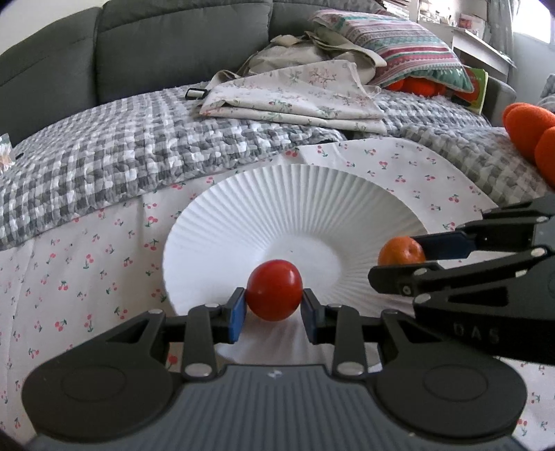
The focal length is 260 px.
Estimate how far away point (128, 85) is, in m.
0.590
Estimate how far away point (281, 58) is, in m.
0.519
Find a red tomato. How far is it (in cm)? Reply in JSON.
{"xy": [274, 285], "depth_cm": 13.7}
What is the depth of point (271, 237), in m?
0.237
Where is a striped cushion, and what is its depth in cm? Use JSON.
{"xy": [411, 50], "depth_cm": 43.1}
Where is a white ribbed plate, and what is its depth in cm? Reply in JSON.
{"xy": [328, 221], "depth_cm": 24.5}
